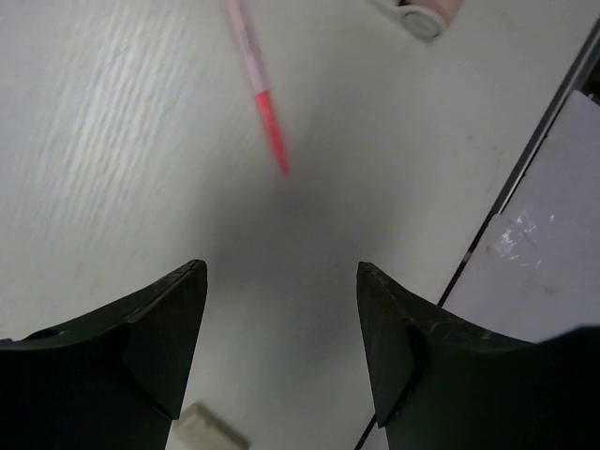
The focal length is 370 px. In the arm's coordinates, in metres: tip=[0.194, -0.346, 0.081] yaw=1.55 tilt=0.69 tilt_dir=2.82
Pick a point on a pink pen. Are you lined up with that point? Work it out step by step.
Pink pen: pixel (240, 21)
Spot straight below the gripper: (257, 231)
Offset right in the image ≈ -0.006 m
Offset up in the image ≈ 0.109 m
Image right, in the arm's axes = (cos(yaw), sin(yaw)) = (cos(1.55), sin(1.55)) = (0.021, 1.000)
Image up, in the arm's axes = (-sin(yaw), cos(yaw)) = (-1.000, 0.021)
Move = offset right · image right + offset up · image up = -0.006 · (0.021, 1.000) + 0.109 · (-1.000, 0.021) = (-0.109, -0.004) m
Target = tip + move = (0.194, -0.346) + (-0.109, -0.004) = (0.085, -0.350) m
Distance to move = √((-0.109)² + (-0.004)²) = 0.109 m
Lined up (within 0.02 m)? 0.109 ≥ 0.02, so no
